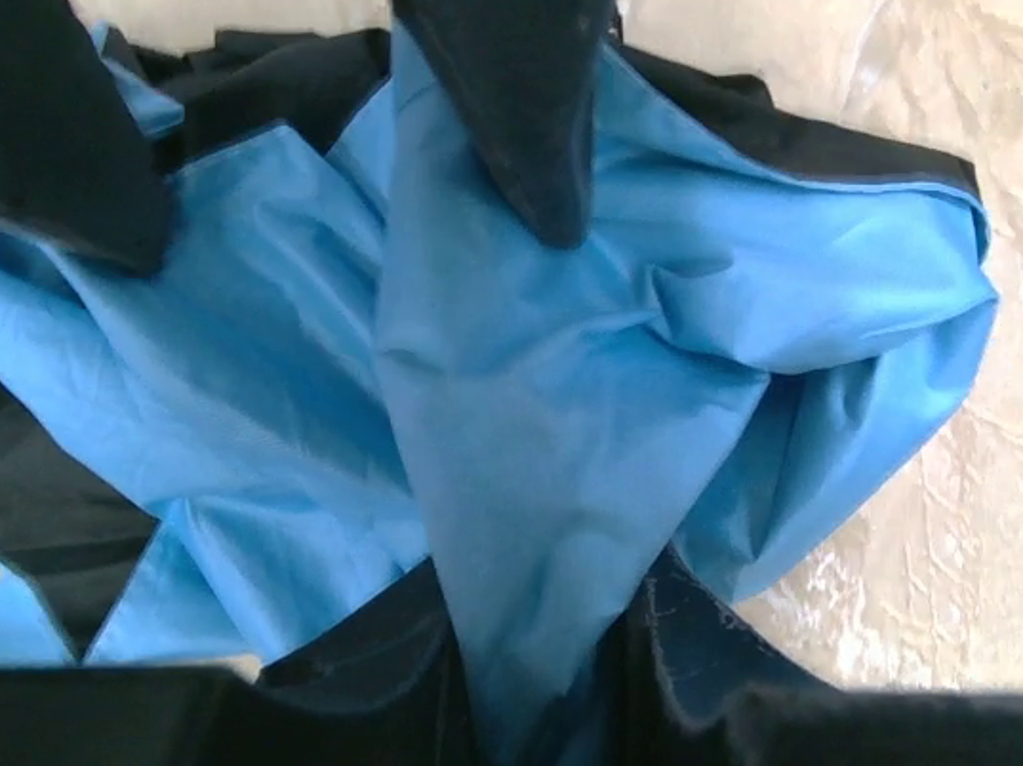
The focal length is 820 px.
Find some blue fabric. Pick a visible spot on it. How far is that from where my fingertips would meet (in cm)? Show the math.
Where the fingertips would meet: pixel (565, 511), depth ≈ 14.8 cm
Blue fabric: pixel (521, 378), depth ≈ 10.2 cm
Forward = object depth - fingertip depth = 10.2 - 14.8 = -4.6 cm
Right of the fingertips ≈ -0.3 cm
Down from the fingertips ≈ -2.4 cm
Total distance = √(forward² + right² + down²) = √((-4.6)² + (-0.3)² + (-2.4)²) = 5.2 cm
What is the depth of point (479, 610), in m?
0.091
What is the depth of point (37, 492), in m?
0.164
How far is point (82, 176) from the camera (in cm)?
11.4
